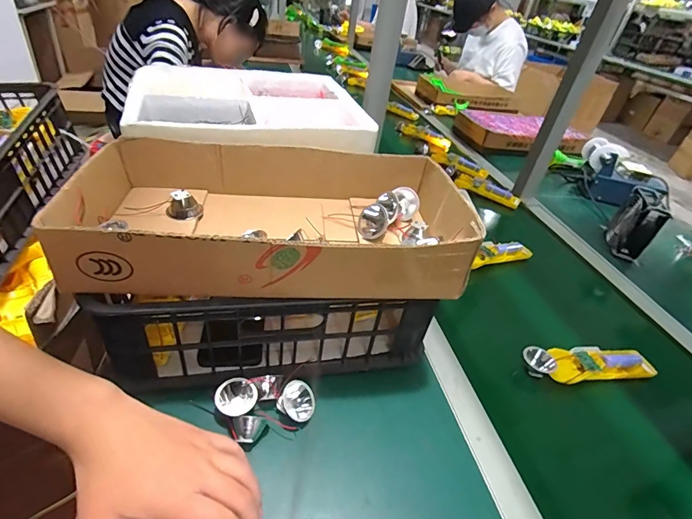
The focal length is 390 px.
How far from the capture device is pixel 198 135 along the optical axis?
53.7 cm

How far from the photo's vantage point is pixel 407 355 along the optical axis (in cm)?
52.2

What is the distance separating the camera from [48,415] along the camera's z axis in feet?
0.86

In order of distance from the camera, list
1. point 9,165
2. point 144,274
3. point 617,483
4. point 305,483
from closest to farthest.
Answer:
point 144,274
point 305,483
point 9,165
point 617,483

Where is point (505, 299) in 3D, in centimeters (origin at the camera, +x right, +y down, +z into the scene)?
(41.5, 10.6, 101.5)

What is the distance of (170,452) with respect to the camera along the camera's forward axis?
279 millimetres

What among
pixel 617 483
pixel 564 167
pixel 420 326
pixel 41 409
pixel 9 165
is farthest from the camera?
pixel 564 167

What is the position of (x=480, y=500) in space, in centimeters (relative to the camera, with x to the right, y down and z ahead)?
(13.6, 24.4, 39.2)

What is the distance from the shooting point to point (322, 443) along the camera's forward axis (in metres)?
0.43

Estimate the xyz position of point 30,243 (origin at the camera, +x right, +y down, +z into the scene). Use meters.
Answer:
(-0.501, -0.025, 0.597)

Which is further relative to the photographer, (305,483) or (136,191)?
(136,191)

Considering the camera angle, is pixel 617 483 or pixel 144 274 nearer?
pixel 144 274

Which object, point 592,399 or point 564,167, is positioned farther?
point 564,167

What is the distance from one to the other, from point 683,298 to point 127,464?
103.6 centimetres

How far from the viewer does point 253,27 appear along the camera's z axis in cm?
127.5

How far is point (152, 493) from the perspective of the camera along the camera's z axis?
0.26 meters

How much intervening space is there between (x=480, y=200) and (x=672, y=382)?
584 mm

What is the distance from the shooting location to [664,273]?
88.9 cm

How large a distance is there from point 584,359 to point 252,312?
0.47 meters

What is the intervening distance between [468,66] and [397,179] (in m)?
1.62

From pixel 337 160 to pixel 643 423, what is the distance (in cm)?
82.9

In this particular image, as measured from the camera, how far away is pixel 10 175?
564mm

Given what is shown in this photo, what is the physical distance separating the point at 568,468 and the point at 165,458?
927 millimetres
